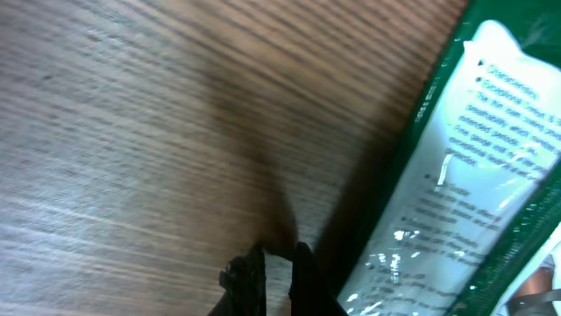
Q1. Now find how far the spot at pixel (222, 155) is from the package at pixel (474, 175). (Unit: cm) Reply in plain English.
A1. Straight-line distance, the package at pixel (474, 175) to the spot at pixel (222, 155): 8.0 cm.

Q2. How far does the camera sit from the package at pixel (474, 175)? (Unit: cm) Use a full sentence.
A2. Along the camera's viewing axis, the package at pixel (474, 175) is 9.0 cm out.

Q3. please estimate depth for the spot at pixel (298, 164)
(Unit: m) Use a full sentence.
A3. The depth of the spot at pixel (298, 164) is 0.089 m.

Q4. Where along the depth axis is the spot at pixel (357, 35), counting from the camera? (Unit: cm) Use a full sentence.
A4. In this image, the depth of the spot at pixel (357, 35) is roughly 8.1 cm.

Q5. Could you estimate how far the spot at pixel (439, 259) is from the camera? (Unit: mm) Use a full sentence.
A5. The camera is separated from the spot at pixel (439, 259) by 98 mm.

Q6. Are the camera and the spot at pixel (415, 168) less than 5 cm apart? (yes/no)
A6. No

